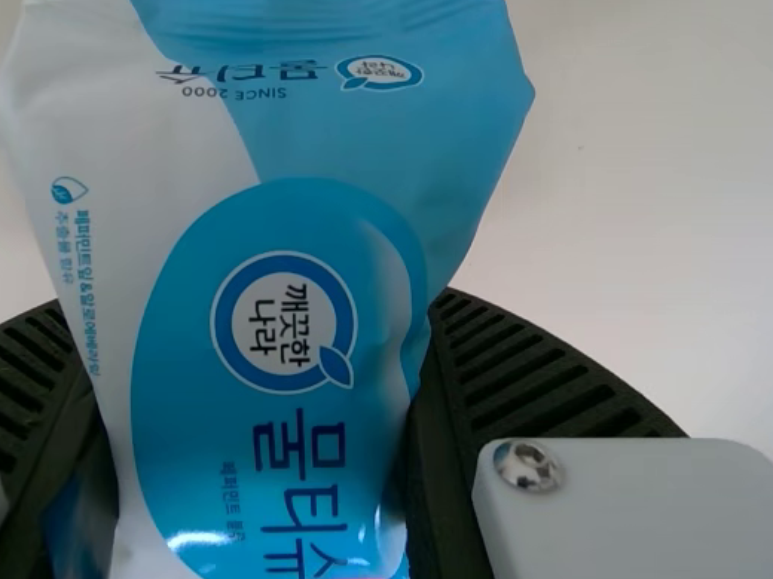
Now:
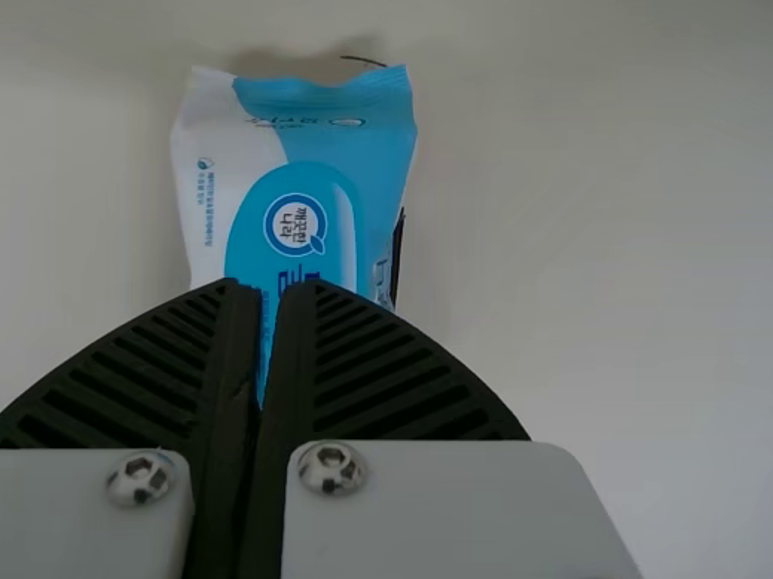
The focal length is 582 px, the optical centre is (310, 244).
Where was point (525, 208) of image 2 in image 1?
[543, 113]
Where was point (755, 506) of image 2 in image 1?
[755, 394]
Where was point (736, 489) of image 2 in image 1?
[739, 379]
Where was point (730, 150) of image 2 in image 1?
[764, 34]
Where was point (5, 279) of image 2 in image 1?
out of view
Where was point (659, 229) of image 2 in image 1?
[683, 127]
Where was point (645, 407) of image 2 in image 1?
[659, 311]
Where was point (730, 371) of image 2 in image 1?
[743, 269]
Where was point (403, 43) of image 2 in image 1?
out of view
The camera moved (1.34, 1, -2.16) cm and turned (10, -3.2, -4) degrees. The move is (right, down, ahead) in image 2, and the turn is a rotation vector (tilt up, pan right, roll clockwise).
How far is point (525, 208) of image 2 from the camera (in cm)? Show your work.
In image 1: (543, 113)
Lens distortion: small
Without the rotation = (543, 113) rotated by (-10, 3.2, 4) degrees = (581, 232)
Parallax in x = 581 - 525 = 56 px
Pixels from centre = 581 - 310 = 271 px
Depth = (focal length * move right - pixels from centre * move ahead) / parallax = (582 * 1.34 - 271 * (-2.16)) / 56 = (779.88 - (-585.36)) / 56 = 1365.24 / 56 = 24.4 cm
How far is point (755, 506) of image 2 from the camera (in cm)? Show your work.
In image 1: (755, 394)
Lens distortion: small
Without the rotation = (755, 394) rotated by (-10, 3.2, 4) degrees = (827, 556)
Parallax in x = 827 - 755 = 72 px
Pixels from centre = 827 - 310 = 517 px
Depth = (focal length * move right - pixels from centre * move ahead) / parallax = (582 * 1.34 - 517 * (-2.16)) / 72 = (779.88 - (-1116.72)) / 72 = 1896.6 / 72 = 26.3 cm
